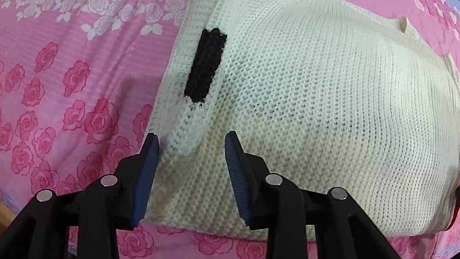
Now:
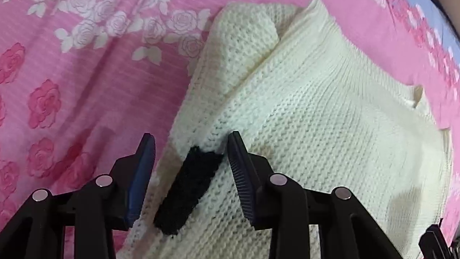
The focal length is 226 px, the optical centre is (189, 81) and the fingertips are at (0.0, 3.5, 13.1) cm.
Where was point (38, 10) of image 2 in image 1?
[64, 17]
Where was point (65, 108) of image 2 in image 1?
[93, 73]
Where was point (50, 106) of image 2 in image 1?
[81, 77]
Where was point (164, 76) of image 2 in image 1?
[166, 41]
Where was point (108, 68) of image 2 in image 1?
[124, 40]
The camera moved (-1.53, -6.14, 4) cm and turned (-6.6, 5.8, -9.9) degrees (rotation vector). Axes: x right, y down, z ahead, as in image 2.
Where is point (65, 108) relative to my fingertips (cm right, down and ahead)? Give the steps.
Match in image 1: (93, 73)
Lens distortion: large, but it has little effect on this depth
With the camera's turn undone = (93, 73) rotated by (6.6, -5.8, 9.9) degrees = (68, 26)
Shift in y = 26 - 108 = -82 px
Pixels from centre = 26 - 81 = -55 px
Depth = (focal length · move down - pixels from centre · move ahead) / shift = (226 · (-6.14) - (-55) · 4) / (-82) = (-1387.64 - (-220)) / (-82) = -1167.64 / (-82) = 14.2 cm
Right of the camera ≈ -8.8 cm
Down from the camera ≈ 1.9 cm
From the fingertips = (right, down, depth) - fingertips = (-8.8, 1.9, 14.2) - (0.0, 3.5, 13.1) = (-8.8, -1.6, 1.1) cm
Between the fingers? no
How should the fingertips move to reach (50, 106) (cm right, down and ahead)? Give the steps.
Match in image 1: (81, 77)
Lens distortion: too large to triangulate
Depth by eye ≈ 13.9 cm
Right of the camera ≈ -10.1 cm
Down from the camera ≈ 1.8 cm
From the fingertips = (right, down, depth) - fingertips = (-10.1, 1.8, 13.9) - (0.0, 3.5, 13.1) = (-10.1, -1.7, 0.8) cm
Between the fingers? no
